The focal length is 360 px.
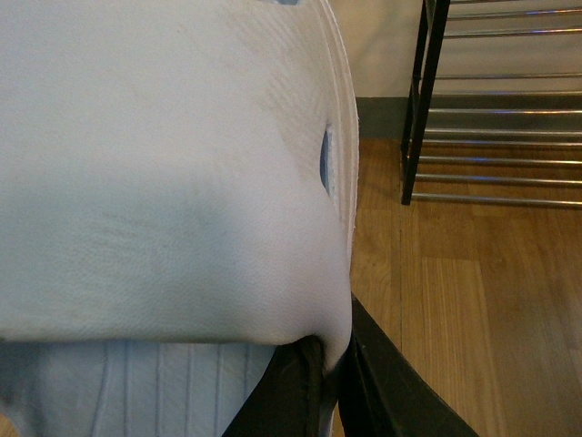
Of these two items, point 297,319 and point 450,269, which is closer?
point 297,319

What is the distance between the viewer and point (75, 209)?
0.061 meters

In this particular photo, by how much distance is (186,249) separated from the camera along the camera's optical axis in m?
0.063

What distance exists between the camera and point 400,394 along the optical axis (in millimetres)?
64

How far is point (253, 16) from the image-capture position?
0.074m

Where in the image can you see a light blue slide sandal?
(164, 181)

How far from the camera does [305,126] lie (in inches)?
3.14

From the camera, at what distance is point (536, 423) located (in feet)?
1.547

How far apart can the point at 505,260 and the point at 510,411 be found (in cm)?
24.7

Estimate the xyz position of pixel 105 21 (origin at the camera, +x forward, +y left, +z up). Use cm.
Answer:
(6.9, 3.5, 3.9)

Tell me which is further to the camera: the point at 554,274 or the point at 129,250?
the point at 554,274

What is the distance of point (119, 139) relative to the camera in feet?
0.210

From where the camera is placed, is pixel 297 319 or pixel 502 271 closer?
pixel 297 319

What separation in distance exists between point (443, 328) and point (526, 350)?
117 mm

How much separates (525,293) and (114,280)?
2.207 feet

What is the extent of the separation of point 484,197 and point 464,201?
43 mm

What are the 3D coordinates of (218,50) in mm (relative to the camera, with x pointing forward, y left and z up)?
(70, 14, 34)

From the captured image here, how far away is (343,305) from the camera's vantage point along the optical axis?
3.08 inches
